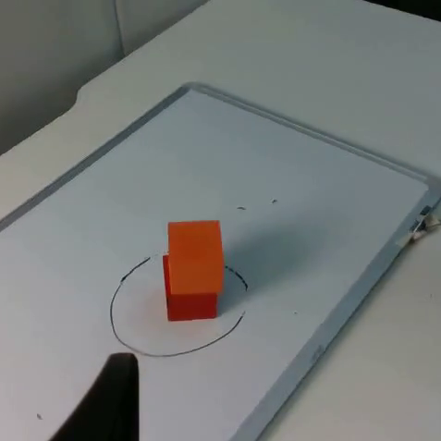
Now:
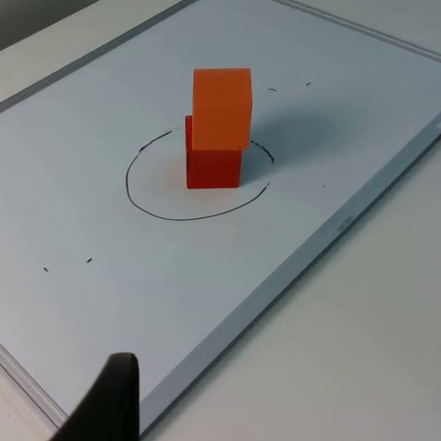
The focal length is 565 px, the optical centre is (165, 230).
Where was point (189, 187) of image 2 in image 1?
[170, 319]
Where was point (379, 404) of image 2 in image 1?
out of view
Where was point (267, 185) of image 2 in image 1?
[243, 314]
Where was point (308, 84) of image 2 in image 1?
[275, 200]
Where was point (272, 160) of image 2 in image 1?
[246, 286]
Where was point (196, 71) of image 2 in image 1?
[170, 223]
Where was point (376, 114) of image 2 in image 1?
[340, 231]
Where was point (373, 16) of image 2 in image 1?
[333, 120]
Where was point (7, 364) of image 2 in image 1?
out of view
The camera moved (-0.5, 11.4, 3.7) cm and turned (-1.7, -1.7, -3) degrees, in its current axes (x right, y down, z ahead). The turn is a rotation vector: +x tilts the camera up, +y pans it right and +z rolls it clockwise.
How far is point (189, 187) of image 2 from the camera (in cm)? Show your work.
In image 1: (170, 319)
Lens distortion: small
Without the rotation = (170, 319) rotated by (1.7, 1.7, 3) degrees = (182, 303)
Shift in y = 303 - 187 = 116 px
Pixels from centre = 303 - 230 = 73 px
Depth = (focal length × move down - pixels from centre × move ahead) / shift = (565 × 11.4 - 73 × 3.7) / 116 = (6441 - 270.1) / 116 = 6170.9 / 116 = 53.2 cm
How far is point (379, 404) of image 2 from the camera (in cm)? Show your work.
In image 1: out of view, so can't triangulate
Depth ≈ 39.6 cm
